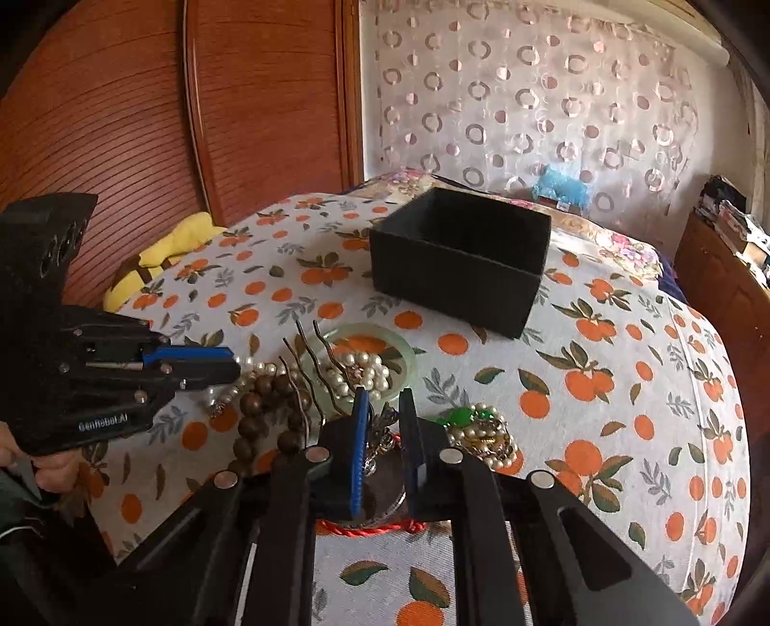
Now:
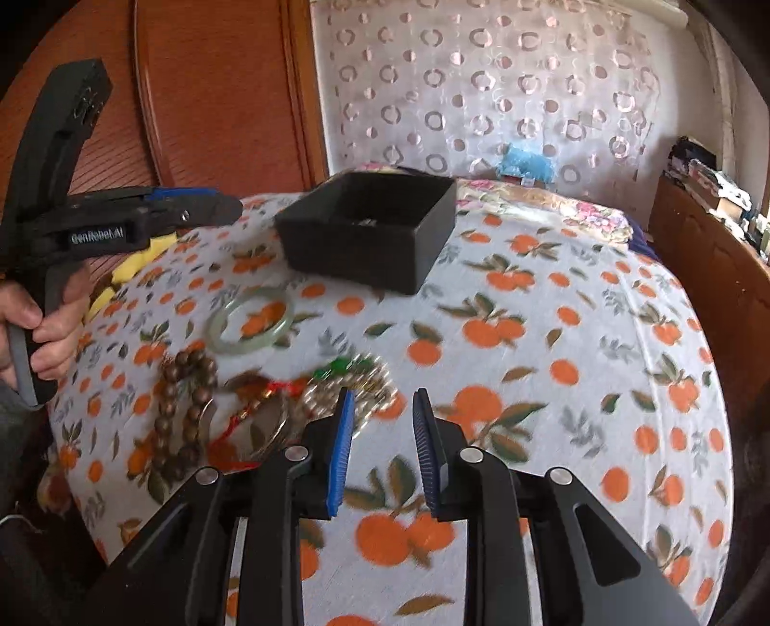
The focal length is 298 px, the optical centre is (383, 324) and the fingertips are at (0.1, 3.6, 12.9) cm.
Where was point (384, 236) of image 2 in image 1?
[502, 277]
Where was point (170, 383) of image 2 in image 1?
[250, 417]
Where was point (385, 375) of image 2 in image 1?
[505, 429]
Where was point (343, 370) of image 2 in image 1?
[466, 422]
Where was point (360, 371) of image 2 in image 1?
[484, 424]
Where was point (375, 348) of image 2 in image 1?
[489, 396]
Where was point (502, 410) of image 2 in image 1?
[601, 463]
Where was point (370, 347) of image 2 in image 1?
[484, 395]
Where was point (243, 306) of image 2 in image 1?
[333, 332]
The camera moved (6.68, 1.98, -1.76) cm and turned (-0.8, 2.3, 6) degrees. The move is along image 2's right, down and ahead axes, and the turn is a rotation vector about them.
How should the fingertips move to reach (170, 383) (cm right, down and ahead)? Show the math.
Match in image 1: (250, 417)
Lens distortion: too large to triangulate
Depth ≈ 16.7 cm
Right of the camera ≈ -15.0 cm
Down from the camera ≈ 4.1 cm
From the fingertips = (right, down, depth) - fingertips = (-15.0, 4.1, 16.7) - (0.1, 3.6, 12.9) = (-15.1, 0.5, 3.8) cm
Between the fingers? no
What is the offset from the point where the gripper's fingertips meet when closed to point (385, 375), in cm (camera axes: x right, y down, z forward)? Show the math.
Match in image 1: (505, 429)
Lens distortion: too large to triangulate
Depth ≈ 17.0 cm
Right of the camera = (x - centre x) × depth / focal length = (385 - 383) × 17.0 / 298 = 0.1 cm
Down from the camera = (y - centre y) × depth / focal length = (375 - 324) × 17.0 / 298 = 2.9 cm
From the fingertips = (right, down, depth) - fingertips = (0.1, 2.9, 17.0) - (0.1, 3.6, 12.9) = (0.0, -0.7, 4.1) cm
Between the fingers? no
